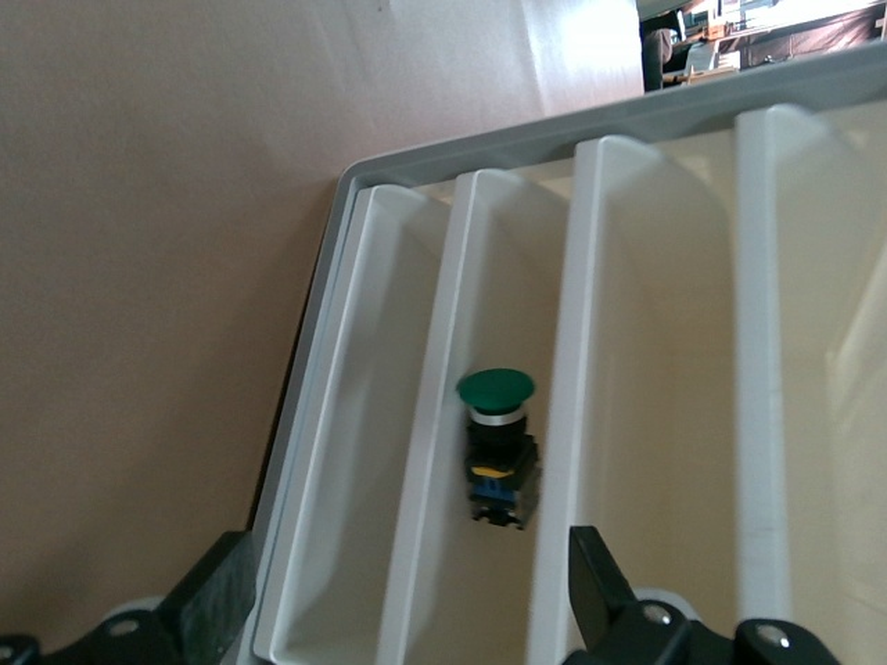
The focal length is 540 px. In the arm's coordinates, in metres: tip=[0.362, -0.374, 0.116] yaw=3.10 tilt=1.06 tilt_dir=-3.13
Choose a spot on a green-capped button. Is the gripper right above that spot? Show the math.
Green-capped button: pixel (496, 445)
Where the gripper would land: (169, 485)
Gap right in the picture ≈ 0.103 m
Gap up in the picture ≈ 0.005 m
Picture right, in the arm's axes = (cos(yaw), sin(yaw)) = (cos(3.10), sin(3.10)) = (-0.999, 0.042)
Picture up, in the arm's axes = (-sin(yaw), cos(yaw)) = (-0.042, -0.999)
Move = gap right * picture right + gap up * picture up = 0.103 * (-0.999, 0.042) + 0.005 * (-0.042, -0.999) = (-0.103, -0.001) m
Target = tip + move = (0.362, -0.374) + (-0.103, -0.001) = (0.259, -0.375) m
Distance to move = sqrt((-0.103)^2 + (-0.001)^2) = 0.103 m
Lined up (within 0.02 m)? 0.103 >= 0.02, so no
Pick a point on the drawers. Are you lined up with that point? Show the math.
Drawers: pixel (401, 414)
Where the gripper would land: (169, 485)
Gap right in the picture ≈ 0.131 m
Gap up in the picture ≈ 0.010 m
Picture right, in the arm's axes = (cos(yaw), sin(yaw)) = (cos(3.10), sin(3.10)) = (-0.999, 0.042)
Picture up, in the arm's axes = (-sin(yaw), cos(yaw)) = (-0.042, -0.999)
Move = gap right * picture right + gap up * picture up = 0.131 * (-0.999, 0.042) + 0.010 * (-0.042, -0.999) = (-0.131, -0.004) m
Target = tip + move = (0.362, -0.374) + (-0.131, -0.004) = (0.231, -0.378) m
Distance to move = sqrt((-0.131)^2 + (-0.004)^2) = 0.131 m
Lined up (within 0.02 m)? 0.131 >= 0.02, so no
